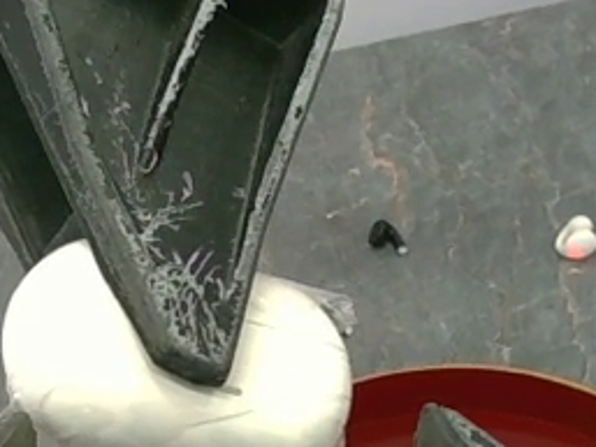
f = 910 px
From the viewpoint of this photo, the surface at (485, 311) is 51.5 centimeters away.
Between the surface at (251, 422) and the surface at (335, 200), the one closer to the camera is the surface at (251, 422).
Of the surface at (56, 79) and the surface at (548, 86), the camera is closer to the surface at (56, 79).
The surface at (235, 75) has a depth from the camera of 17.6 centimeters.
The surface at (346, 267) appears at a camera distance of 59.2 centimeters.
